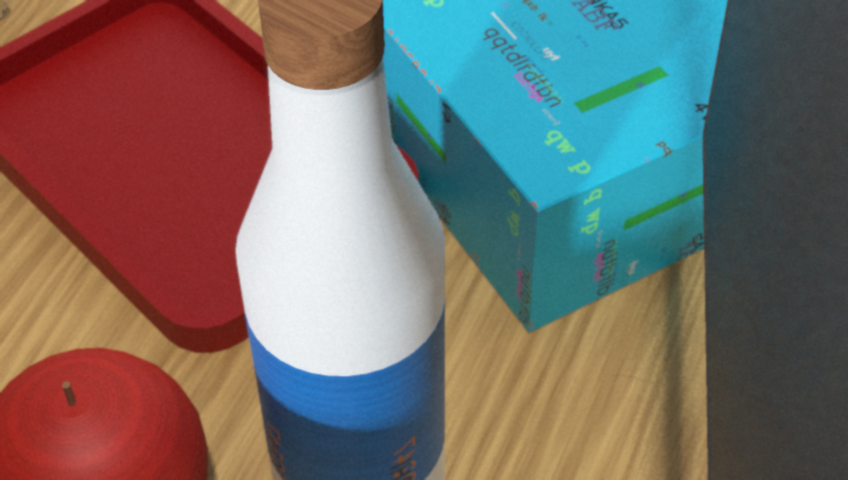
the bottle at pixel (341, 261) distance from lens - 41 cm
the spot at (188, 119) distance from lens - 66 cm
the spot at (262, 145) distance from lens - 65 cm
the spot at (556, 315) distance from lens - 59 cm
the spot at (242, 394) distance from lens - 57 cm
